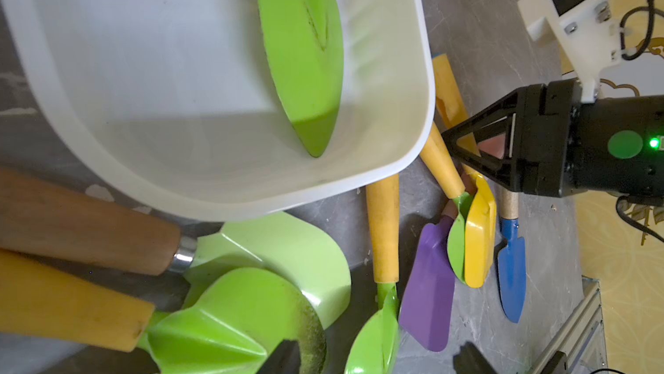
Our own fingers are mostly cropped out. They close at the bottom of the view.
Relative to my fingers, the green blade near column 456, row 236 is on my right.
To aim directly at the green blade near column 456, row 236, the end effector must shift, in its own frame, down.
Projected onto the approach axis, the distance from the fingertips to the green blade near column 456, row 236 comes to 146 mm.
